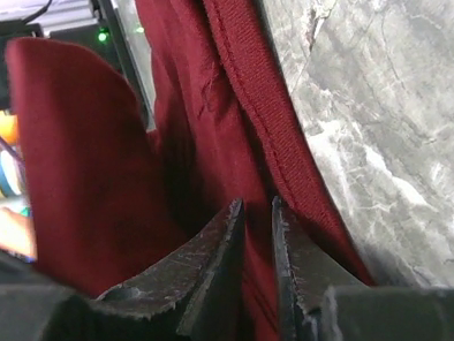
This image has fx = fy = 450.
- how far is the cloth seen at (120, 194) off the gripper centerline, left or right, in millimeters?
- Should be 60 millimeters to the left.
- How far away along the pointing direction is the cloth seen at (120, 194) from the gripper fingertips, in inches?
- 1.1 inches along the approach axis.
